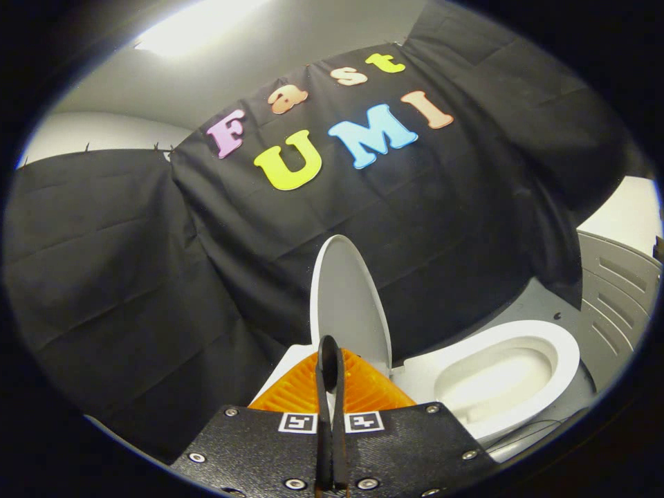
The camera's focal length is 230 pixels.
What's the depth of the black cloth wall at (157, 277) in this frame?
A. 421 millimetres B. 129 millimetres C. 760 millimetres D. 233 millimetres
C
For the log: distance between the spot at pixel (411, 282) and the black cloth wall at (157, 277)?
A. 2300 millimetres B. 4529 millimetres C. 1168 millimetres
C
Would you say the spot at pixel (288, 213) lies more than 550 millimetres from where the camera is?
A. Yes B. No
A
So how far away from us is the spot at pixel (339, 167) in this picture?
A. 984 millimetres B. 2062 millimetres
A
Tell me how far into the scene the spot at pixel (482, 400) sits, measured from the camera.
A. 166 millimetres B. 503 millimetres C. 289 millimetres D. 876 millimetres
C
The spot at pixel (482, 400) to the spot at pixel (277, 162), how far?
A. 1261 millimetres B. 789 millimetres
A
